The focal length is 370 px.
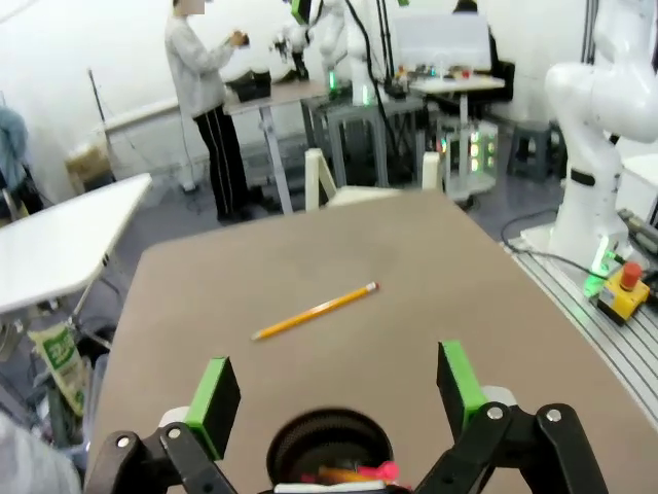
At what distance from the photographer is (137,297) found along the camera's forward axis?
21.58 inches

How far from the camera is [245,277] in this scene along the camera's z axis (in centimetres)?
56.3

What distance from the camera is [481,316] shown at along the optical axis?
0.43 m

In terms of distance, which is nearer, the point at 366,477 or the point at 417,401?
the point at 366,477

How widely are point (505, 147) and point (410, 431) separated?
341.8cm

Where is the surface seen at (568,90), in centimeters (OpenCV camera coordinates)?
(40.9, -28.7, 51.1)

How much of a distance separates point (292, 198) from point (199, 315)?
237.3 cm

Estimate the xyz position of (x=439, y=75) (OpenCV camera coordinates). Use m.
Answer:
(0.690, -1.155, 2.139)

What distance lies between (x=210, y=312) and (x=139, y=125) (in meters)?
2.92

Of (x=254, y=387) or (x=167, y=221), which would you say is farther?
(x=167, y=221)

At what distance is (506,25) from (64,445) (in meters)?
4.34

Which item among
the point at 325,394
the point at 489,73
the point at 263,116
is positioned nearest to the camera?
the point at 325,394

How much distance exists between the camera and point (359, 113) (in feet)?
6.76

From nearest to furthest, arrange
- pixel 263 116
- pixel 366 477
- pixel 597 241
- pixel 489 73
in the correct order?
1. pixel 366 477
2. pixel 597 241
3. pixel 263 116
4. pixel 489 73

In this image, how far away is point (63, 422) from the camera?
115.1 centimetres

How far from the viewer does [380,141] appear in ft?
7.17

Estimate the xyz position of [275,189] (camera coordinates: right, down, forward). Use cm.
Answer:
(-45.9, -52.7, 294.0)

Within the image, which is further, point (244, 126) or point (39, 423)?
point (244, 126)

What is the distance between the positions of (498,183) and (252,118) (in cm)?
245.0

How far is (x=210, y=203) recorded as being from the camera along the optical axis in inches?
118.72

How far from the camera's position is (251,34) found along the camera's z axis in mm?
3154

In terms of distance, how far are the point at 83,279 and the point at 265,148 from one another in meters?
3.37

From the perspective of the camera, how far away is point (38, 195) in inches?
102.25
